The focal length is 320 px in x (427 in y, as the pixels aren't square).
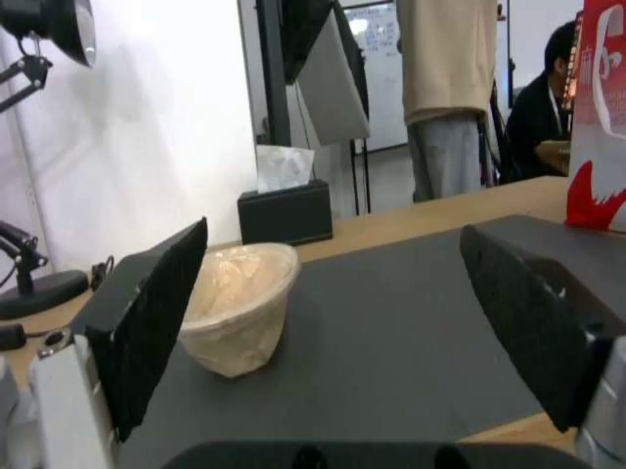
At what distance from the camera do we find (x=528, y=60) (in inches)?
118.93

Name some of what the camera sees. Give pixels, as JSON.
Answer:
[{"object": "bowl", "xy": [238, 305]}]

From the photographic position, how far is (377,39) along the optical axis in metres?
2.676

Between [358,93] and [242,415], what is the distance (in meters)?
1.723

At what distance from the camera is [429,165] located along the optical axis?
1345 mm

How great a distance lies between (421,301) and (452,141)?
100.6 cm

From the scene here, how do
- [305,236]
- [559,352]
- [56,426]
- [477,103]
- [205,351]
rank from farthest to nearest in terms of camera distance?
[477,103] → [305,236] → [205,351] → [559,352] → [56,426]

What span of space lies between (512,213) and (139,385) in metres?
0.760

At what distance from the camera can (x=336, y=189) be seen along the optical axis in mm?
2979

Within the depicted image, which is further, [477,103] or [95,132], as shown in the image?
[477,103]

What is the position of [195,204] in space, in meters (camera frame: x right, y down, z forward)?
(-0.300, -0.061, 0.817)

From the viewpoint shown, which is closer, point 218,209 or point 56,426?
point 56,426

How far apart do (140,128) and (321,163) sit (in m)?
2.232

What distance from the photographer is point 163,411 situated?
302 mm

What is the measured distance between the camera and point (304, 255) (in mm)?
632

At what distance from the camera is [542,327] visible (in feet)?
0.284

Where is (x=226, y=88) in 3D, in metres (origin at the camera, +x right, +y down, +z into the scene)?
(-0.213, -0.275, 0.788)

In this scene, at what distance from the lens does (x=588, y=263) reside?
0.427 m
